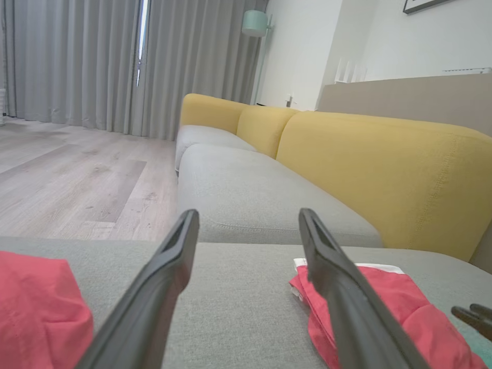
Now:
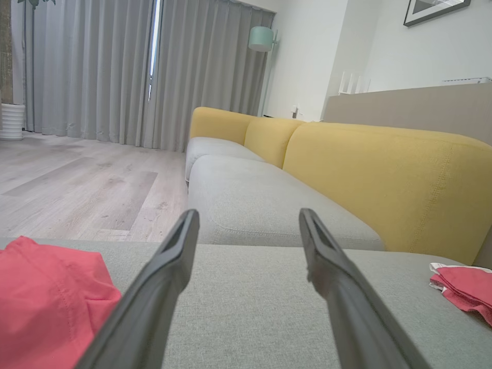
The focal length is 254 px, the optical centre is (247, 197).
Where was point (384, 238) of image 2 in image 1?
[382, 233]
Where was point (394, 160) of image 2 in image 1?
[394, 152]
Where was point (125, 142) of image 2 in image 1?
[112, 129]
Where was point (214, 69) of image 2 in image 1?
[205, 54]
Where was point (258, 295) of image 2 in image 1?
[255, 305]
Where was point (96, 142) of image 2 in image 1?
[81, 129]
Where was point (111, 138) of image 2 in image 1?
[97, 125]
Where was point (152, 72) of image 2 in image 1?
[140, 56]
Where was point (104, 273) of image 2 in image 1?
[71, 285]
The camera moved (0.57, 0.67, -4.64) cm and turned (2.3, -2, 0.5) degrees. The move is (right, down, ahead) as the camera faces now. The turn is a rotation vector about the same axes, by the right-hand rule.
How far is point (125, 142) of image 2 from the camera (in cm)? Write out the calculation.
Same point in image 1: (112, 129)
Lens distortion: small
Without the rotation = (112, 129) rotated by (-2.3, 2, -0.5) degrees = (124, 142)
Shift in x = 124 - 125 = -1 px, too small to triangulate
Depth ≈ 333.0 cm
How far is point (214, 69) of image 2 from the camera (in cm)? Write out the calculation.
Same point in image 1: (205, 54)
Lens distortion: small
Without the rotation = (205, 54) rotated by (-2.3, 2, -0.5) degrees = (214, 68)
Shift in y = 68 - 69 = -1 px, too small to triangulate
Depth ≈ 331.7 cm
